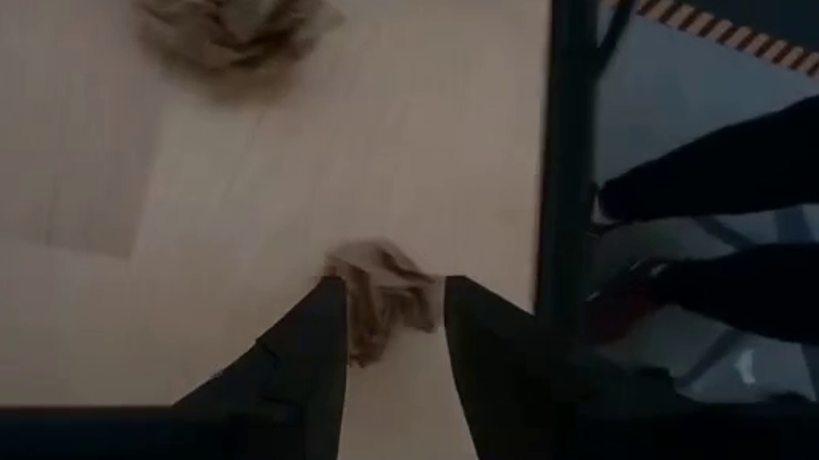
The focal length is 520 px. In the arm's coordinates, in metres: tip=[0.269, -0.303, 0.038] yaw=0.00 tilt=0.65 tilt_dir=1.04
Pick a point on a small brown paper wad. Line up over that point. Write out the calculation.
Small brown paper wad: at (383, 289)
Going straight down, the gripper lands at: (356, 302)
Gap right in the image ≈ 0.007 m
Gap up in the image ≈ 0.004 m
Image right, in the arm's axes = (cos(yaw), sin(yaw)) = (cos(0.00), sin(0.00)) = (1.000, 0.000)
Image up, in the arm's axes = (-sin(yaw), cos(yaw)) = (0.000, 1.000)
Move = gap right · image right + gap up · image up = 0.007 · (1.000, 0.000) + 0.004 · (0.000, 1.000) = (0.007, 0.004) m
Target = tip + move = (0.269, -0.303) + (0.007, 0.004) = (0.276, -0.299) m
Distance to move = √(0.007² + 0.004²) = 0.008 m
Lined up before the move (within 0.02 m)? 0.008 < 0.02, so yes
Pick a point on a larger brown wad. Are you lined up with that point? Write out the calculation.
Larger brown wad: at (223, 0)
Going straight down, the gripper lands at: (356, 302)
Gap right in the image ≈ -0.038 m
Gap up in the image ≈ 0.076 m
Image right, in the arm's axes = (cos(yaw), sin(yaw)) = (cos(0.00), sin(0.00)) = (1.000, 0.000)
Image up, in the arm's axes = (-sin(yaw), cos(yaw)) = (0.000, 1.000)
Move = gap right · image right + gap up · image up = -0.038 · (1.000, 0.000) + 0.076 · (0.000, 1.000) = (-0.038, 0.076) m
Target = tip + move = (0.269, -0.303) + (-0.038, 0.076) = (0.231, -0.227) m
Distance to move = √((-0.038)² + 0.076²) = 0.085 m
Lined up (within 0.02 m)? 0.085 ≥ 0.02, so no
